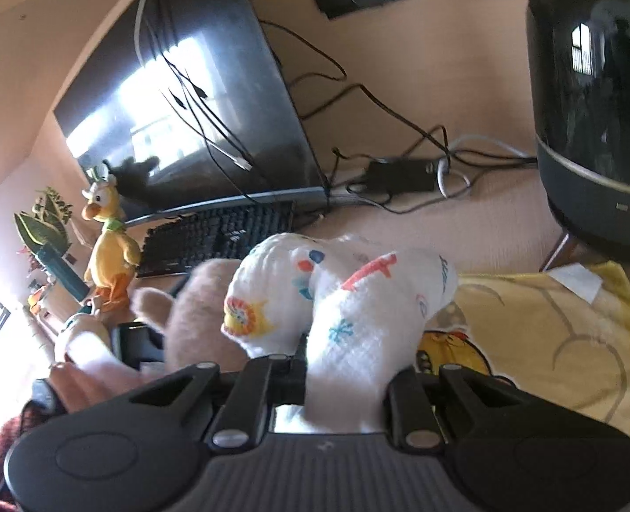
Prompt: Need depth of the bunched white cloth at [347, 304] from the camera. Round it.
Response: About 10 centimeters

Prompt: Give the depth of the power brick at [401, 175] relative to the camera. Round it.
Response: About 50 centimeters

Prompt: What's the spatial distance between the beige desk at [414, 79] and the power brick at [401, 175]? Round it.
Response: About 16 centimeters

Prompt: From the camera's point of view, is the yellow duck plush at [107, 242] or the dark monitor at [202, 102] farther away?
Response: The yellow duck plush

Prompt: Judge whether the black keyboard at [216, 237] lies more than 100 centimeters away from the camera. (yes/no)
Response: No

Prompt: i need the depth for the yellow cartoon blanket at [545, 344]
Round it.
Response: About 25 centimeters

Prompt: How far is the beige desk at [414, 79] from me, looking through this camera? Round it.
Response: About 41 centimeters

